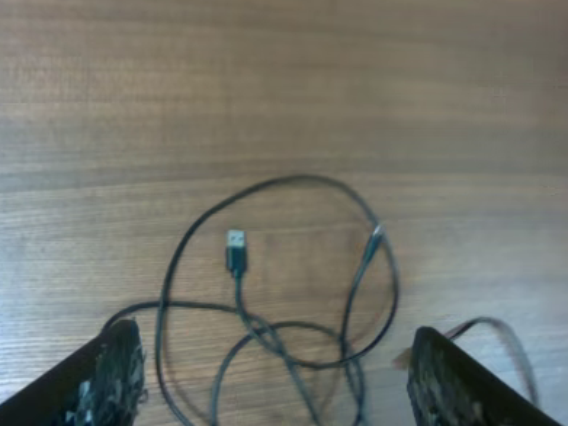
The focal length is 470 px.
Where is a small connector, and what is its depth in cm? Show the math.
Pixel: (234, 234)
Edge pixels: (236, 230), (236, 278)
Size in pixels = 278 − 230 = 48 px
True size ≈ 3.5 cm
Depth = focal length × true size / size in pixels = 470 × 3.5 / 48 = 34.3 cm
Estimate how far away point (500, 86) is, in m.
0.477
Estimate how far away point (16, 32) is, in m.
0.359
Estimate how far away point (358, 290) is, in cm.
36.2
